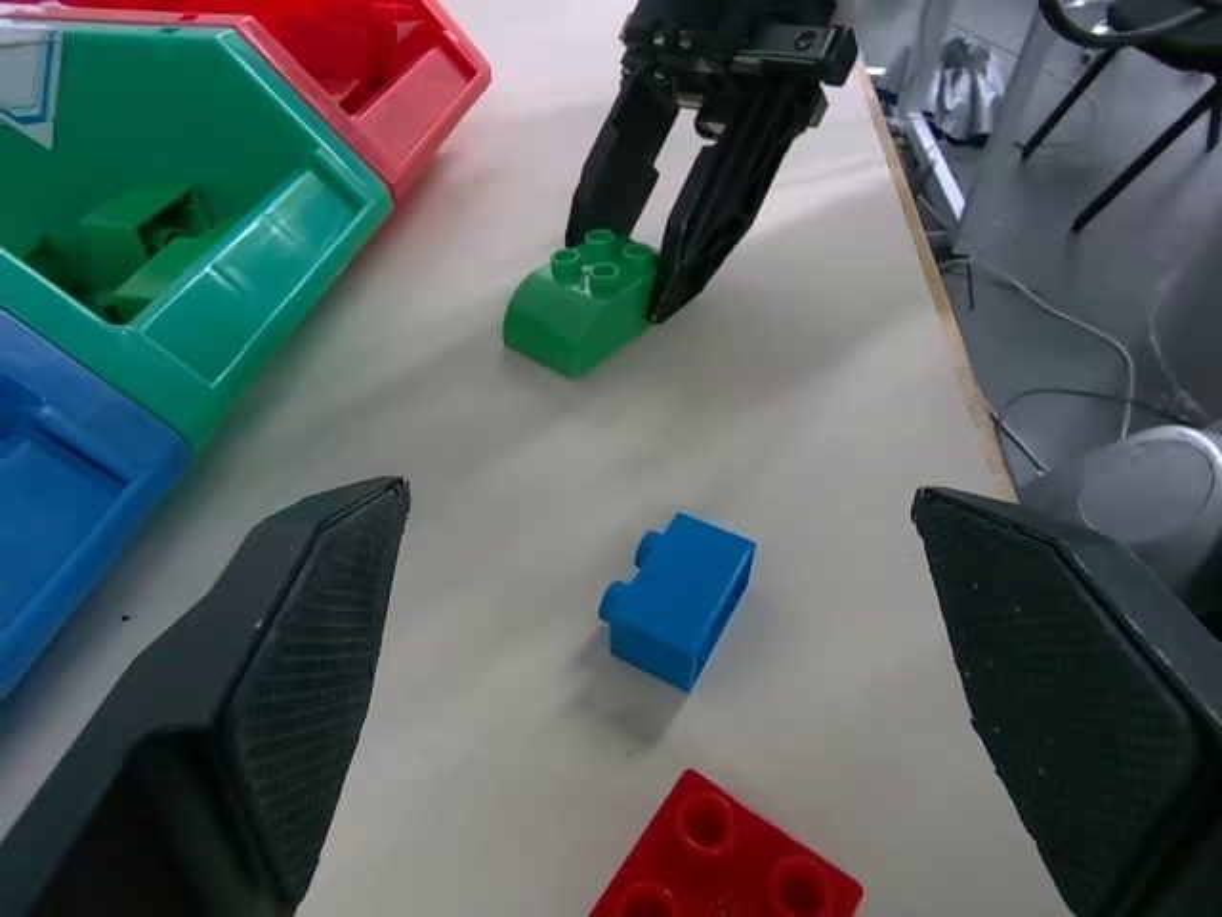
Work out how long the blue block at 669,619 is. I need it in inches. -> I'd put the blue block at 669,619 at 1.4 inches.
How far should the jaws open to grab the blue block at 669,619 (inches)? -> It's about 0.9 inches across.
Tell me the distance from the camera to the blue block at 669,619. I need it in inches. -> 6.3 inches, roughly.
